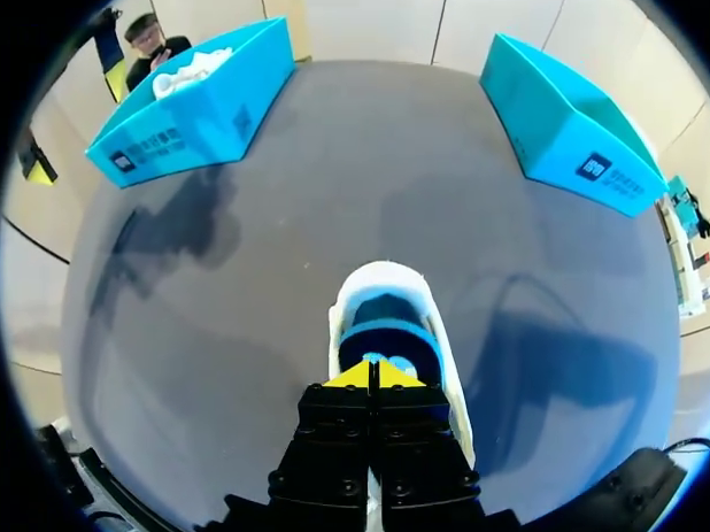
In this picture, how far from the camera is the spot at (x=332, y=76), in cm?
roughly 36.6 cm
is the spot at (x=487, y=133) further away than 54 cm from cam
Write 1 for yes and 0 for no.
0
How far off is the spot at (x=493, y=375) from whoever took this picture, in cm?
roughly 19.5 cm
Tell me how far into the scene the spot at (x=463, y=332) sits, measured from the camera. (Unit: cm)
roughly 21.2 cm
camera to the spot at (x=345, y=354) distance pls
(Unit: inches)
roughly 4.7 in
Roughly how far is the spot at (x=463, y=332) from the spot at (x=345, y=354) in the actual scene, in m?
roughly 0.145 m
